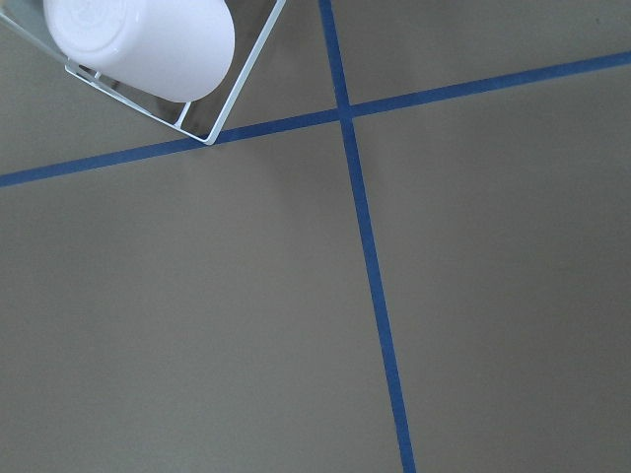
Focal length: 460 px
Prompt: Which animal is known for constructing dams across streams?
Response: The beaver.

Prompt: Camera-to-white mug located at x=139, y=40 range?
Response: 21.9 cm, roughly.

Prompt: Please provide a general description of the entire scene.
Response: The photo shows a plain, greyish-brown surface marked with blue lines. At the upper left, a rounded white object, which resembles a cup or bowl, rests in a white wire rack that is only partly in view. The remainder of the surface is empty.

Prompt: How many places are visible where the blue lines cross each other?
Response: Only one.

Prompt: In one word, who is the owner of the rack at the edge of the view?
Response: Unknown

